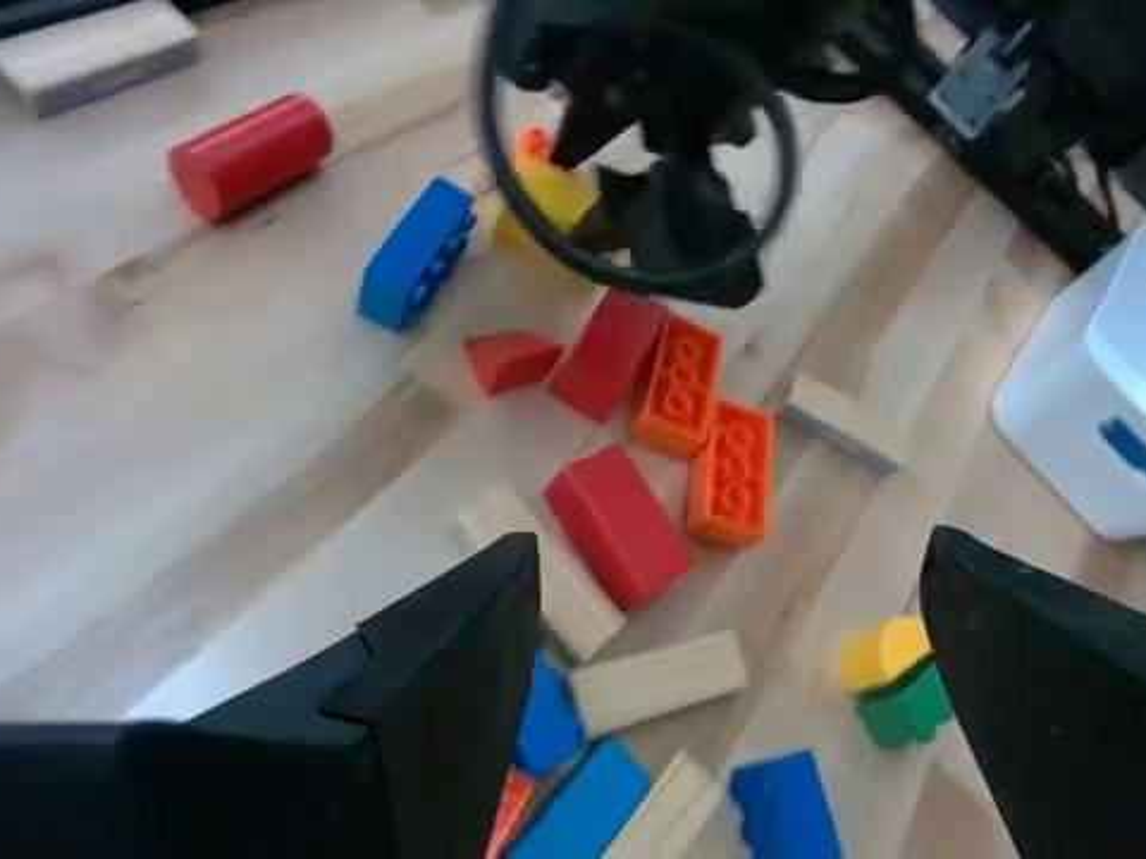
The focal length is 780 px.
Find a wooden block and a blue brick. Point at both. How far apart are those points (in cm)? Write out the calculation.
Wooden block: at (636, 688), depth: about 29.6 cm
Blue brick: at (407, 270), depth: about 31.2 cm
Difference across the image: about 18.8 cm
Depth difference = 31.2 - 29.6 = 1.6 cm
Distance = sqrt(difference across the image^2 + depth difference^2) = sqrt(18.8^2 + 1.6^2) = 18.9 cm
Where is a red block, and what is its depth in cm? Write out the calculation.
Location: (619, 528)
Opposite edges: (576, 463), (661, 590)
Apparent span = sqrt((661 - 576)^2 + (590 - 463)^2) = 153 px
Actual span: about 6.0 cm
Depth = focal length * actual span / apparent span = 780 * 6.0 / 153 = 30.6 cm
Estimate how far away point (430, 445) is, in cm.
31.9
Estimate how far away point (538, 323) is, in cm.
37.1
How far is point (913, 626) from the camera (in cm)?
35.0
